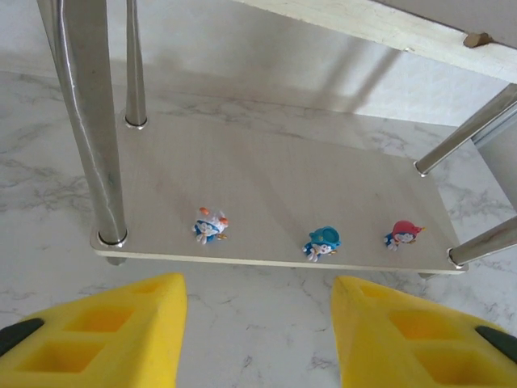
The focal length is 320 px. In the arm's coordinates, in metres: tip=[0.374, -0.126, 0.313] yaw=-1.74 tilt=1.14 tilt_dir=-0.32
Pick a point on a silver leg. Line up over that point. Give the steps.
Silver leg: at (76, 24)
Spot straight below the gripper: (170, 370)
Gap right in the image ≈ -0.083 m
Gap up in the image ≈ 0.102 m
Image right, in the arm's axes = (cos(yaw), sin(yaw)) = (cos(-1.74), sin(-1.74)) = (-0.168, -0.986)
Image up, in the arm's axes = (-sin(yaw), cos(yaw)) = (0.986, -0.168)
Move = gap right × image right + gap up × image up = -0.083 × (-0.168, -0.986) + 0.102 × (0.986, -0.168) = (0.115, 0.065) m
New position = tip + move = (0.374, -0.126) + (0.115, 0.065) = (0.489, -0.061) m
Distance to move = √(0.115² + 0.065²) = 0.132 m
Lined up already (within 0.02 m)? 0.132 ≥ 0.02, so no
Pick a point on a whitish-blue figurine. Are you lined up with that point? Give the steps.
Whitish-blue figurine: at (324, 242)
Spot straight below the gripper: (170, 370)
Gap right in the image ≈ 0.137 m
Gap up in the image ≈ 0.123 m
Image right, in the arm's axes = (cos(yaw), sin(yaw)) = (cos(-1.74), sin(-1.74)) = (-0.168, -0.986)
Image up, in the arm's axes = (-sin(yaw), cos(yaw)) = (0.986, -0.168)
Move = gap right × image right + gap up × image up = 0.137 × (-0.168, -0.986) + 0.123 × (0.986, -0.168) = (0.098, -0.156) m
New position = tip + move = (0.374, -0.126) + (0.098, -0.156) = (0.472, -0.282) m
Distance to move = √(0.098² + (-0.156)²) = 0.184 m
Lined up (within 0.02 m)? 0.184 ≥ 0.02, so no
